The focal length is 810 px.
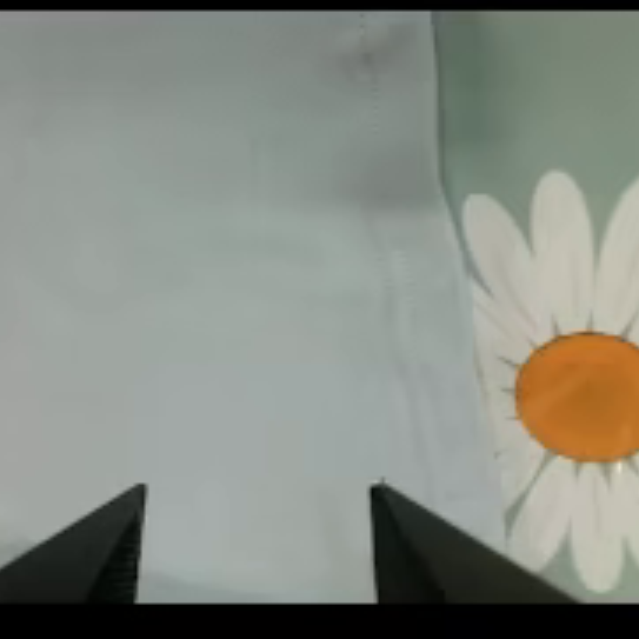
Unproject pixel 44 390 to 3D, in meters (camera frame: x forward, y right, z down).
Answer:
(0.290, -0.101, 0.026)

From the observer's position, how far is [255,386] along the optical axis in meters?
0.257

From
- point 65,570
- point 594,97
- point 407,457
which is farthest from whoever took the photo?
point 407,457

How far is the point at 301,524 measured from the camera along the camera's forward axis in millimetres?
271

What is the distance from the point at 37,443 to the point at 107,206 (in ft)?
0.347

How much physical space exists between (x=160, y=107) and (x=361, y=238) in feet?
0.228

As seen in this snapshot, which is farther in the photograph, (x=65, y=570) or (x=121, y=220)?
(x=121, y=220)

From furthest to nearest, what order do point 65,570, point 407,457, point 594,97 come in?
point 407,457
point 594,97
point 65,570

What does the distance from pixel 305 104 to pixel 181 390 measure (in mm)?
104

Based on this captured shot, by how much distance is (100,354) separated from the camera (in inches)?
10.80

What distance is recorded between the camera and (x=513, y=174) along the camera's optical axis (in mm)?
207

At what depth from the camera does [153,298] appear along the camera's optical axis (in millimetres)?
258

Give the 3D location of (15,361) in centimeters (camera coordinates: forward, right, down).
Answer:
(29.0, -11.2, 1.5)

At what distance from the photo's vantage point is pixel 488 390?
0.756 ft

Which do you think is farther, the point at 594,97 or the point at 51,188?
the point at 51,188

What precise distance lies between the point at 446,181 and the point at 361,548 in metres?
0.125

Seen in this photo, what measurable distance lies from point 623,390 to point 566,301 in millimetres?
28

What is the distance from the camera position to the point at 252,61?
21.9 centimetres

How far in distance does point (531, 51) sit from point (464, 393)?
92mm

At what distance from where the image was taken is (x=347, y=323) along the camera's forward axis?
0.238 m

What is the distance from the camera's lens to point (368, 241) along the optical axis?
0.743 ft

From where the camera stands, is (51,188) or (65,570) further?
(51,188)

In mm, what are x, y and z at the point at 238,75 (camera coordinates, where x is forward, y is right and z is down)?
(222, -22, -66)
